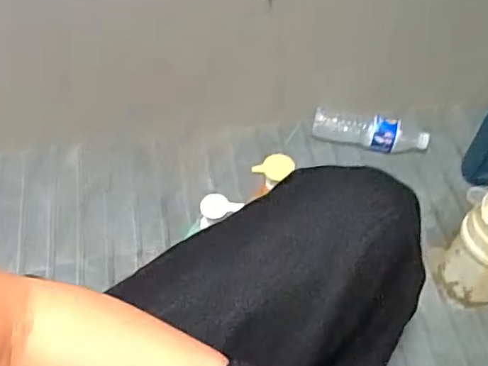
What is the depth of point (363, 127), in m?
0.969
